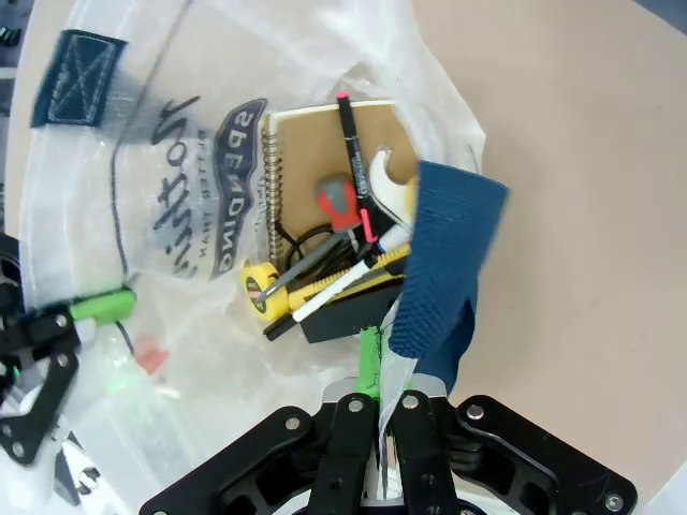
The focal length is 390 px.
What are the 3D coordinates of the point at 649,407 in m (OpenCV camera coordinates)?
(0.377, 0.167, 0.342)

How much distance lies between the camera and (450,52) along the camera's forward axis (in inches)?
13.42

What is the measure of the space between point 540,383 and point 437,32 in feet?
1.284

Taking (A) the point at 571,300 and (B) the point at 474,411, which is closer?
(B) the point at 474,411

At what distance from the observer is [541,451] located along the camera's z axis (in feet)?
0.251

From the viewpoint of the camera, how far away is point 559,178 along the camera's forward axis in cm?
33.5

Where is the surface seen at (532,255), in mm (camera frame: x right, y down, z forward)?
(198, -13, 362)

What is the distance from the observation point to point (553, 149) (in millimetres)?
331

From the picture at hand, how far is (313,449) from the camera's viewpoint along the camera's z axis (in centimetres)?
9.3

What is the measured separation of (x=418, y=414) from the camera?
9.6 centimetres

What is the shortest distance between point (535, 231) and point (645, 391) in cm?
24.6

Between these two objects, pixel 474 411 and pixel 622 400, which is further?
pixel 622 400

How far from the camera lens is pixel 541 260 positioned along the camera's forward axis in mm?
360

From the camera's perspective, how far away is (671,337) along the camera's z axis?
1.057 feet

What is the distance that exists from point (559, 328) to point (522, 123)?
21.5cm

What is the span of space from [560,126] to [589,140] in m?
0.033

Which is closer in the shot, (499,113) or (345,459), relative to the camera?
(345,459)

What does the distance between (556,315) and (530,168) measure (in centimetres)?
15.4

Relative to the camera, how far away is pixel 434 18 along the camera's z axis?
0.337 meters

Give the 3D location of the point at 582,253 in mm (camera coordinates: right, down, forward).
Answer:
(249, -15, 345)

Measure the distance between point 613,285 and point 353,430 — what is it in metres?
0.378
